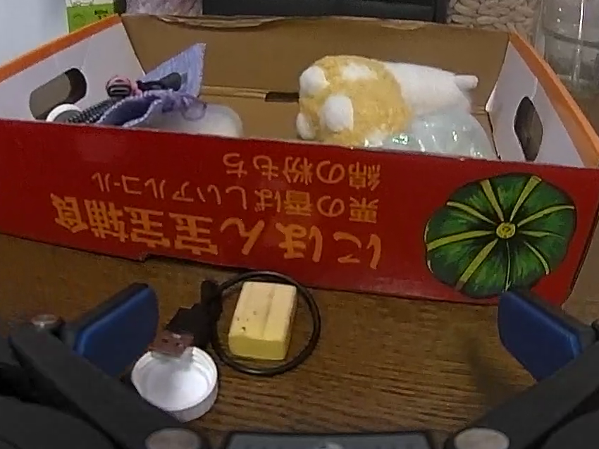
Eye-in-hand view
Question: Along the image's horizontal, which way should someone push the yellow-and-white plush toy to move it toward the white lid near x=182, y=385, left or right?
Answer: left

Question: For a person standing where the camera is and facing the same way, which hand, right or left, is nearer to the white lid?
Answer: left

Question: Using a camera frame where z increases straight out from the lens, is the z value of the white lid larger than that of the yellow-and-white plush toy?
Answer: no

